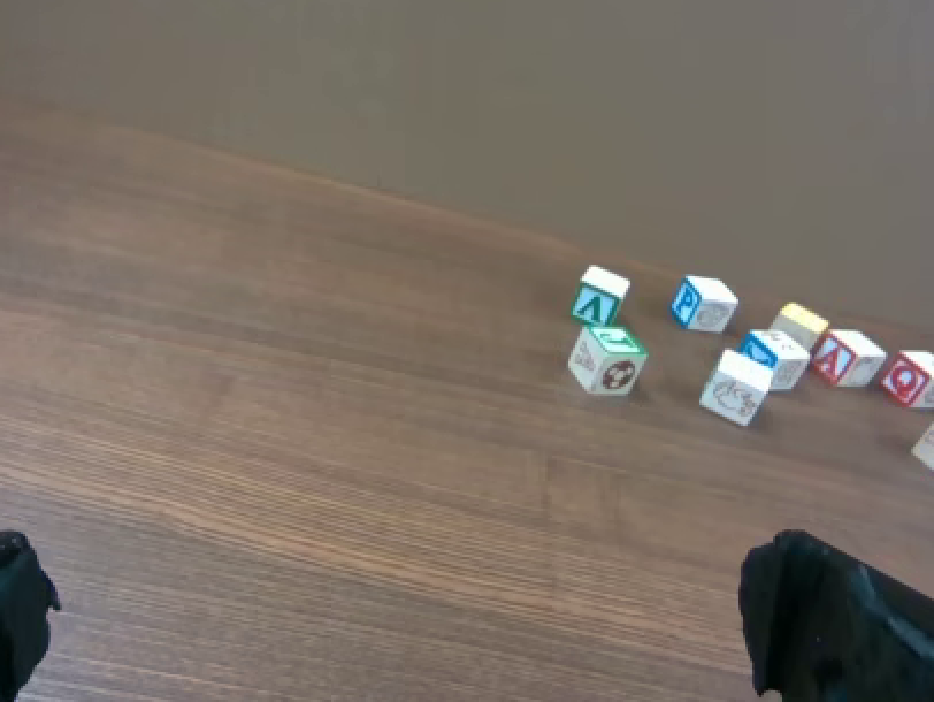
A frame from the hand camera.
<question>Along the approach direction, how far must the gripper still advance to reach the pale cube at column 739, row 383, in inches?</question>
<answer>In the gripper's forward direction, the gap from the tips to the pale cube at column 739, row 383 measures 12.0 inches.</answer>
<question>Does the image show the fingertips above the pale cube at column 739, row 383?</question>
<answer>No.</answer>
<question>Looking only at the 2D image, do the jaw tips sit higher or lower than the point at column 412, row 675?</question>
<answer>The jaw tips are higher in the 2D image.</answer>
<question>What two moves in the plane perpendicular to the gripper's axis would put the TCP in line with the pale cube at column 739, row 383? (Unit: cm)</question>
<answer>To line the gripper up with the pale cube at column 739, row 383 in its own frame, it should move 19.6 centimetres right and 16.0 centimetres down.</answer>
